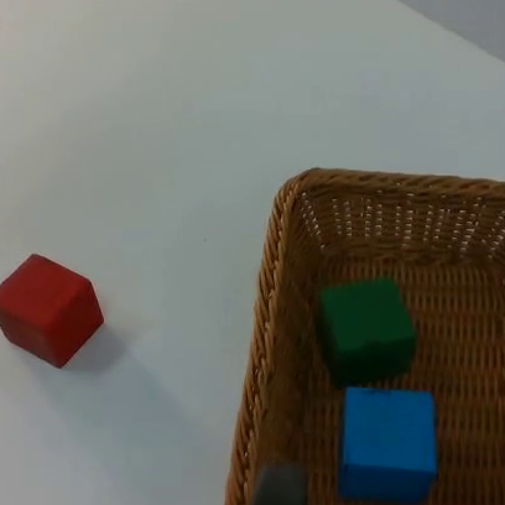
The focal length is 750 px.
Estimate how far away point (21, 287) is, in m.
0.506
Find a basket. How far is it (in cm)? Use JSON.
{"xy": [421, 178], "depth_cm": 53.2}
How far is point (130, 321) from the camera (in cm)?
54.9
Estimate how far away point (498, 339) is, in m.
0.522
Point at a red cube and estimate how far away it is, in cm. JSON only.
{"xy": [45, 307], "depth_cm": 49.5}
